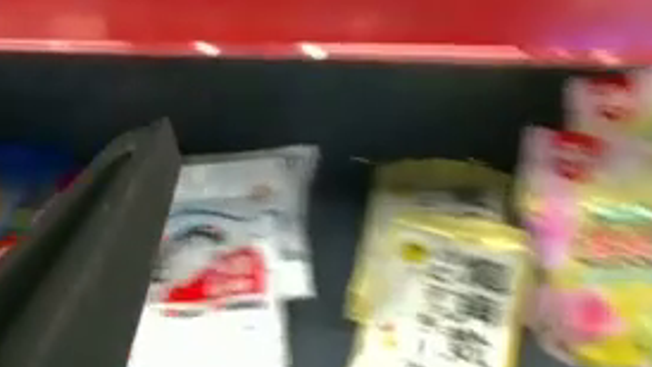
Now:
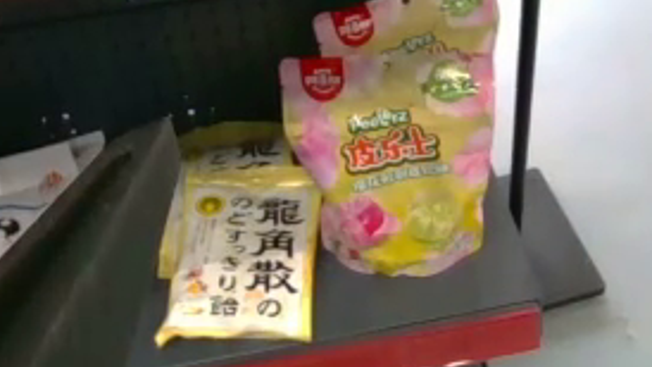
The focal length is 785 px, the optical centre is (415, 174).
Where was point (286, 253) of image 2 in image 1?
[484, 324]
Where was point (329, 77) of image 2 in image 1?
[579, 154]
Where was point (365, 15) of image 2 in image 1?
[625, 87]
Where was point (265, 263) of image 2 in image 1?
[459, 330]
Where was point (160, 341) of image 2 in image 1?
out of view
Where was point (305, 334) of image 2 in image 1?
out of view
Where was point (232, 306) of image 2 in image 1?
out of view
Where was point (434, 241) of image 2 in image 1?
out of view
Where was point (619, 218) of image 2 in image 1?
out of view
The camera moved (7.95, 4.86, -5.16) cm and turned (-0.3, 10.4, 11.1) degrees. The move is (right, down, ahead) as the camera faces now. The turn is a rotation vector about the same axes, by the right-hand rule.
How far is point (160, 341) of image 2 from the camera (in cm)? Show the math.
Match in image 1: out of view, so can't triangulate
Depth ≈ 65.5 cm
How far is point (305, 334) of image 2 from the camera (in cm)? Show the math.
Match in image 1: out of view, so can't triangulate
Depth ≈ 65.8 cm
